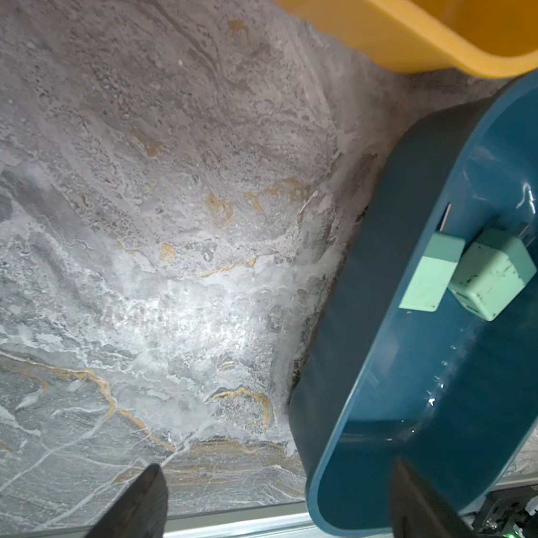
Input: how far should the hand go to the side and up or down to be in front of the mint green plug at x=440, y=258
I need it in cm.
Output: 9.2 cm right, 2.0 cm up.
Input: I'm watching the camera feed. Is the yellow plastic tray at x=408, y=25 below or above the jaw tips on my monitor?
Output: Above.
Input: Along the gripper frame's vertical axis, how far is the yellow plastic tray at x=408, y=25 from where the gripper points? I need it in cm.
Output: 11.2 cm up.
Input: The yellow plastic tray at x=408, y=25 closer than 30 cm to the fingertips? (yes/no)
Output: Yes.
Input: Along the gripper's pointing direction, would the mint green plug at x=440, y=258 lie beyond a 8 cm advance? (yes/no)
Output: Yes.
